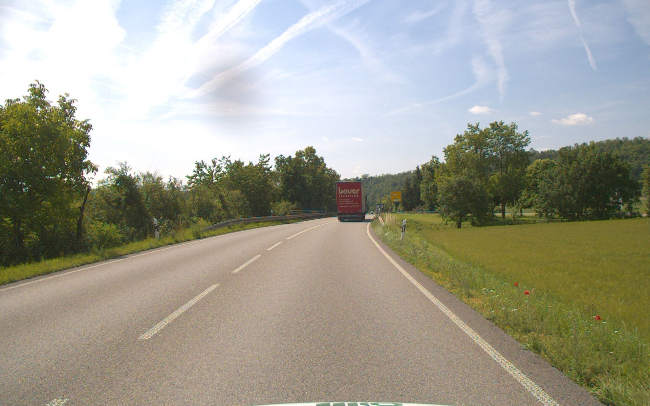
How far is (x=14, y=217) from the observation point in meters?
16.9

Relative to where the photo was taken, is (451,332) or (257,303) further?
(257,303)

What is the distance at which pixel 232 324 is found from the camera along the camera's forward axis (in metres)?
6.88

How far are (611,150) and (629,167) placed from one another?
113 inches

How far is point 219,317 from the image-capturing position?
7.21m

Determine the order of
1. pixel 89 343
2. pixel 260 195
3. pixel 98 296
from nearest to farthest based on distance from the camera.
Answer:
pixel 89 343
pixel 98 296
pixel 260 195

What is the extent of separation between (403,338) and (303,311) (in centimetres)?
190

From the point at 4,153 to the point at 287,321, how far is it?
13.6 m

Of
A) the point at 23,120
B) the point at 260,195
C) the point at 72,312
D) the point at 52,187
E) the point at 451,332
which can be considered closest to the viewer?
the point at 451,332

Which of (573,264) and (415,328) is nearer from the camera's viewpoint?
(415,328)

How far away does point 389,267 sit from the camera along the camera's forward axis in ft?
43.5

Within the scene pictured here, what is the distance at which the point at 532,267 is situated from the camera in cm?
2179

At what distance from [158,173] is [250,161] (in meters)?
21.2

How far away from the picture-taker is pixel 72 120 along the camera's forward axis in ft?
59.5

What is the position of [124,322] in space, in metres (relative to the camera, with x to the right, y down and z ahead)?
(-2.61, 1.49, 6.93)

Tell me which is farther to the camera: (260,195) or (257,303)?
(260,195)

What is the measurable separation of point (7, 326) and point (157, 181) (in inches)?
1034

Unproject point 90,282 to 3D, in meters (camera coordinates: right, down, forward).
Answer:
(-4.66, 1.54, 10.62)

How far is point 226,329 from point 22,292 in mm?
5098

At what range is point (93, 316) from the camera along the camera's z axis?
24.0 feet

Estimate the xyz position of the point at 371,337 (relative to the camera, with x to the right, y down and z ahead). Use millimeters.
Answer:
(473, 1493, 6217)

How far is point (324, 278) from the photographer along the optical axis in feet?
36.6

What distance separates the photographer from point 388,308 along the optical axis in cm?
798
